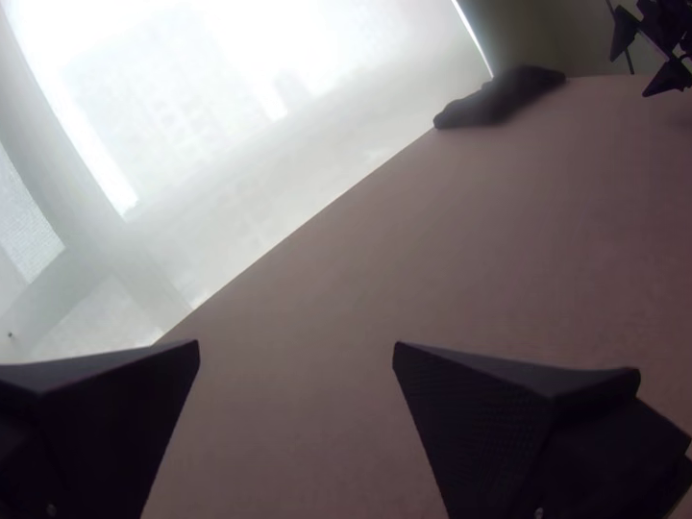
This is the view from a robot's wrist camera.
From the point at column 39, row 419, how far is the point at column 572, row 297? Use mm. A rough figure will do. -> 255
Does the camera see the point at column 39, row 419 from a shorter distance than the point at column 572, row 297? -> Yes.
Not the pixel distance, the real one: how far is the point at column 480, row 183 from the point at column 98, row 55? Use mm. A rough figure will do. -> 699
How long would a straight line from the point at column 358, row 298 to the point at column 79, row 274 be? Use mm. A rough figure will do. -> 550
